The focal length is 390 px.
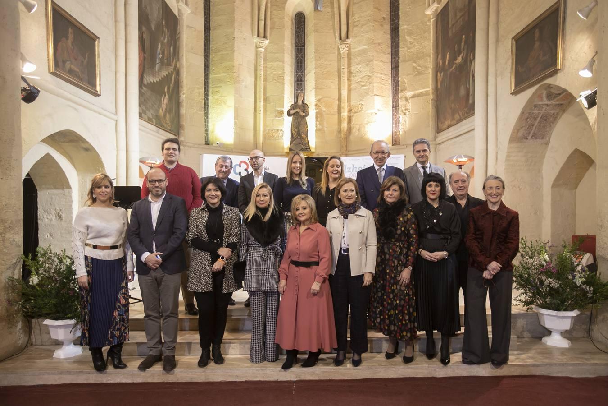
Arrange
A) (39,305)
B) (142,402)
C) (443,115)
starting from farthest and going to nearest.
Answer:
(443,115) > (39,305) > (142,402)

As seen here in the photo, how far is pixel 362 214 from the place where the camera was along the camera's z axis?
10.8 feet

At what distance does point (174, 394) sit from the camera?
310 cm

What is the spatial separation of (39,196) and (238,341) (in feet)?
18.9

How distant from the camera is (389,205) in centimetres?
333

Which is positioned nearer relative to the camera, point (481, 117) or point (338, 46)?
point (481, 117)

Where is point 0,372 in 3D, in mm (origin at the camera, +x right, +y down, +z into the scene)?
(-2616, 1462, 3369)

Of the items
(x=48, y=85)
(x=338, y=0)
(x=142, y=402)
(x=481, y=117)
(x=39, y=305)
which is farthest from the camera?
(x=338, y=0)

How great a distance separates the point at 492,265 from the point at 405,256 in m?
0.70

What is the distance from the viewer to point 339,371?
337 cm

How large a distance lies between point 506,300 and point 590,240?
12.6ft

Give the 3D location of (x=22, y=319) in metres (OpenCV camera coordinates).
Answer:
(-2.81, 1.16, 3.89)

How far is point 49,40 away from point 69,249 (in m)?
3.75

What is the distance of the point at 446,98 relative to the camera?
1030cm

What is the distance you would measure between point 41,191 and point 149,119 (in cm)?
289

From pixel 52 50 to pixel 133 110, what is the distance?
7.75ft

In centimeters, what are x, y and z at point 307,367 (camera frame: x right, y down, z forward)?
(3, 142, 338)

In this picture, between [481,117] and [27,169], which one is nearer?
[27,169]

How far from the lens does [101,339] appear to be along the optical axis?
3242 millimetres

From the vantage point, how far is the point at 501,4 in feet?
25.1

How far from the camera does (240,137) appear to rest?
1266 cm

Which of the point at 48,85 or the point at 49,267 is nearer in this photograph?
the point at 49,267

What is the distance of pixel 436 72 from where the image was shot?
1122 cm
